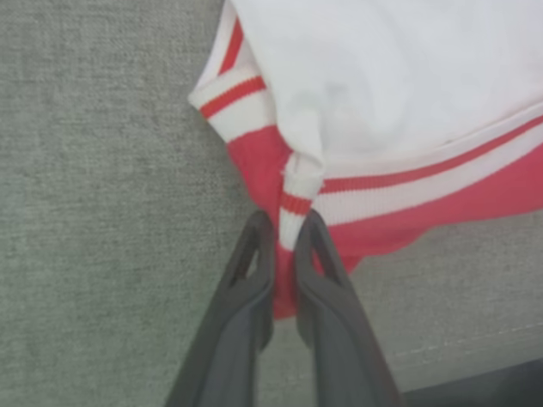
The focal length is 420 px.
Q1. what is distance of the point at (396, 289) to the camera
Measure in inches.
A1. 5.6 inches

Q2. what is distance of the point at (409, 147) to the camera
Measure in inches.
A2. 4.3 inches

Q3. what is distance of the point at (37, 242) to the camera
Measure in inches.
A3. 4.5 inches

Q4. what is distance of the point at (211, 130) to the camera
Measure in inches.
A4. 4.8 inches

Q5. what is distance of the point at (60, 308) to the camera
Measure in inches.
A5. 4.6 inches

